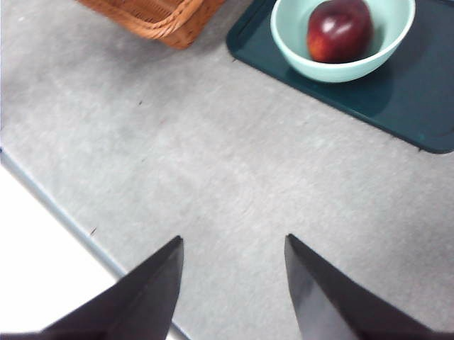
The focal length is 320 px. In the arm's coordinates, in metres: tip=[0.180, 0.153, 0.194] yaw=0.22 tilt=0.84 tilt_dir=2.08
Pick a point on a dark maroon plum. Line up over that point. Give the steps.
Dark maroon plum: pixel (339, 29)
Spot straight below the gripper: (292, 283)
Gap right in the picture ≈ 0.064 m
Gap up in the picture ≈ 0.204 m
Picture right, in the arm's axes = (cos(yaw), sin(yaw)) = (cos(0.22), sin(0.22)) = (0.976, 0.218)
Picture up, in the arm's axes = (-sin(yaw), cos(yaw)) = (-0.218, 0.976)
Move = gap right · picture right + gap up · picture up = 0.064 · (0.976, 0.218) + 0.204 · (-0.218, 0.976) = (0.018, 0.213) m
Goal = tip + move = (0.180, 0.153) + (0.018, 0.213) = (0.198, 0.366) m
Length of the move = √(0.018² + 0.213²) = 0.214 m
Lined up already (within 0.02 m)? 0.214 ≥ 0.02, so no
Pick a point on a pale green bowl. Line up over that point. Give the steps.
Pale green bowl: pixel (340, 66)
Spot straight below the gripper: (292, 283)
Gap right in the picture ≈ 0.059 m
Gap up in the picture ≈ 0.165 m
Picture right, in the arm's axes = (cos(yaw), sin(yaw)) = (cos(0.22), sin(0.22)) = (0.976, 0.218)
Picture up, in the arm's axes = (-sin(yaw), cos(yaw)) = (-0.218, 0.976)
Move = gap right · picture right + gap up · picture up = 0.059 · (0.976, 0.218) + 0.165 · (-0.218, 0.976) = (0.022, 0.174) m
Goal = tip + move = (0.180, 0.153) + (0.022, 0.174) = (0.202, 0.327) m
Length of the move = √(0.022² + 0.174²) = 0.175 m
Lined up already (within 0.02 m)? 0.175 ≥ 0.02, so no
